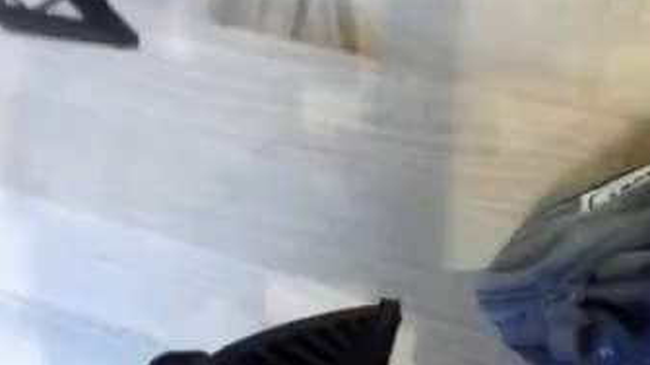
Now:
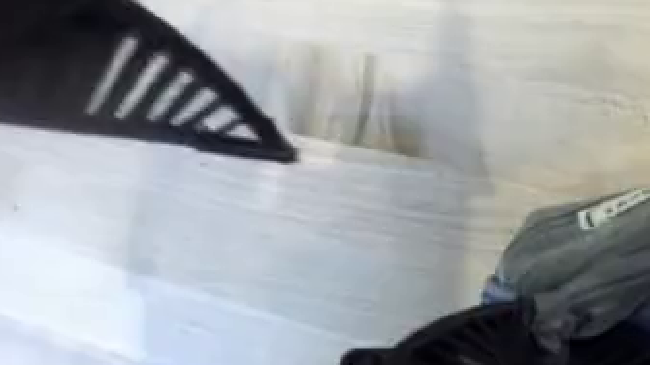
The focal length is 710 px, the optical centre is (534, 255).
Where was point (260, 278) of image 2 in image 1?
[181, 204]
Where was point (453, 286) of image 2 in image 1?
[422, 218]
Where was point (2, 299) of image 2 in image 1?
out of view
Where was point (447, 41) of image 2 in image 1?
out of view
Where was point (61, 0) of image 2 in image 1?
out of view
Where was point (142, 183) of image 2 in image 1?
[24, 84]
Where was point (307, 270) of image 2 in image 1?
[238, 195]
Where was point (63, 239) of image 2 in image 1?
out of view
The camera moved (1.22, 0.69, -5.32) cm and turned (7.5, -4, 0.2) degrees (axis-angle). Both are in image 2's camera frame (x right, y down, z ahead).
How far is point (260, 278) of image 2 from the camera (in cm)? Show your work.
Same point in image 1: (181, 204)
Lens distortion: small
Without the rotation = (181, 204) rotated by (-7.5, 4, -0.2) degrees = (241, 298)
Parallax in y = 298 - 278 = 20 px
Pixels from centre = 298 - 255 = 43 px
Depth = (focal length · move down - pixels from centre · move ahead) / parallax = (710 · 0.69 - 43 · (-5.32)) / 20 = (489.9 - (-228.76)) / 20 = 718.66 / 20 = 35.9 cm
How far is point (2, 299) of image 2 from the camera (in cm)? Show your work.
Same point in image 1: out of view, so can't triangulate
Depth by eye ≈ 41.2 cm
